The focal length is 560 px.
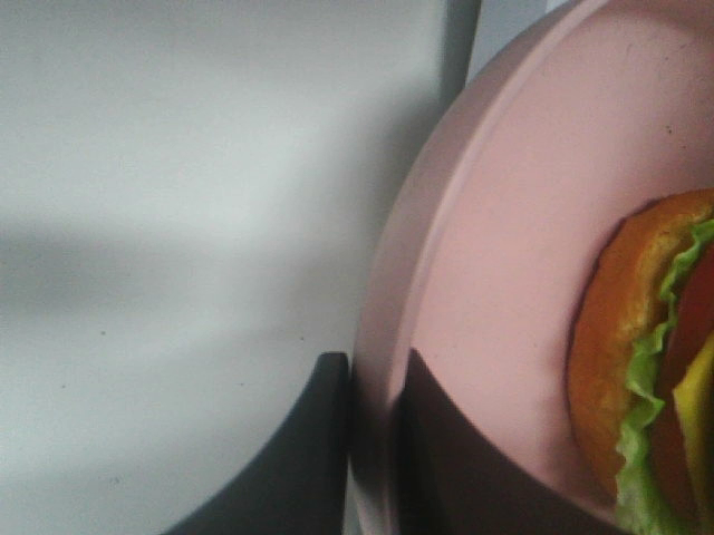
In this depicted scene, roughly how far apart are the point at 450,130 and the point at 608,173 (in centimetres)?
7.6

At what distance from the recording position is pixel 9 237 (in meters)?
0.14

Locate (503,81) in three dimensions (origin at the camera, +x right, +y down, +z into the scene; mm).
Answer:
(26, -29, 100)

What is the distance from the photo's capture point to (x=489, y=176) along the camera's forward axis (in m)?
0.14

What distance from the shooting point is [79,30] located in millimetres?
141

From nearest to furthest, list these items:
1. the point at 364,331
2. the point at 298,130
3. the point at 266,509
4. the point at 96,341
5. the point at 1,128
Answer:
the point at 266,509 → the point at 364,331 → the point at 1,128 → the point at 96,341 → the point at 298,130

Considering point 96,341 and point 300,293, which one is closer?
point 96,341

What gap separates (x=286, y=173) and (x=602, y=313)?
10.5 cm

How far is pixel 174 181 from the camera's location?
0.16 metres

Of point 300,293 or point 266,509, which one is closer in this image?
point 266,509

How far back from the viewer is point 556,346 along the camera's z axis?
0.545 feet

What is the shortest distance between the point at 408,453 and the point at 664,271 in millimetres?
104

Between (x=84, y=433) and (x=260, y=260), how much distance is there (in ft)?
0.23

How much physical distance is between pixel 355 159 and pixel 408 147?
24 millimetres

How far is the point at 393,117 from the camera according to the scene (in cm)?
20.0

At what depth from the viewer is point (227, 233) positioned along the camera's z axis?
0.17 m

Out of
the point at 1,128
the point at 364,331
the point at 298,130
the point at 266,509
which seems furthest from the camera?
the point at 298,130

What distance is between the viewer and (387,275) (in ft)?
0.34

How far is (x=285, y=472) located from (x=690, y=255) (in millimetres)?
127

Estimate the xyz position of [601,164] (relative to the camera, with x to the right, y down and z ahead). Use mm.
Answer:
(69, -23, 158)

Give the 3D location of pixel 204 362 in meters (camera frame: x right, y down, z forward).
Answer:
(-0.049, 0.037, 0.178)

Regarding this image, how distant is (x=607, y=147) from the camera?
0.16m
